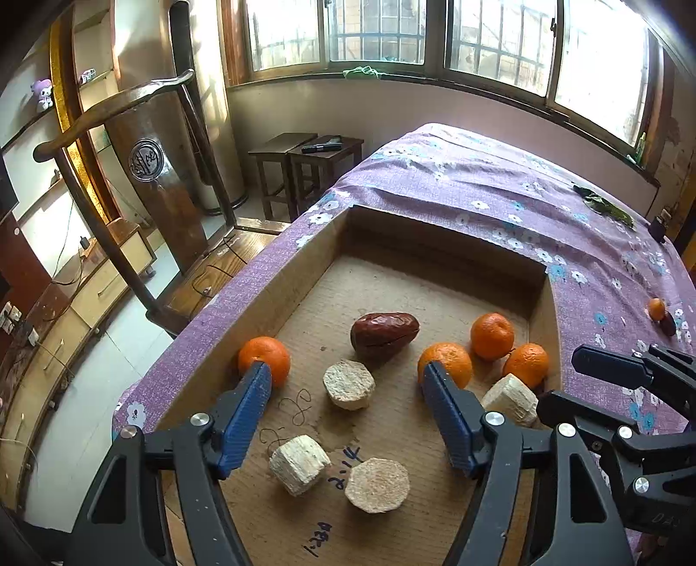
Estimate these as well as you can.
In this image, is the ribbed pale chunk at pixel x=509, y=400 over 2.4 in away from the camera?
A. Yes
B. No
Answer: A.
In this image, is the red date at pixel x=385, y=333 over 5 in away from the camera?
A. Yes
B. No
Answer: A.
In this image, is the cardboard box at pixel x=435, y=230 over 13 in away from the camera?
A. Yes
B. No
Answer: B.
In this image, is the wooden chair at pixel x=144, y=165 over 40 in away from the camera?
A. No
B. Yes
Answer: A.
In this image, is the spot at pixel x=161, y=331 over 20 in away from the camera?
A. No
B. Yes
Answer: B.
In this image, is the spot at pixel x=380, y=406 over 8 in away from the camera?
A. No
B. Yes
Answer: A.
